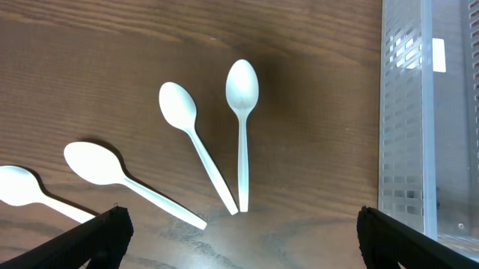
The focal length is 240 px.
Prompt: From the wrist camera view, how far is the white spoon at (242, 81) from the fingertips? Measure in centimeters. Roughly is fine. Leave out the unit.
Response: 21

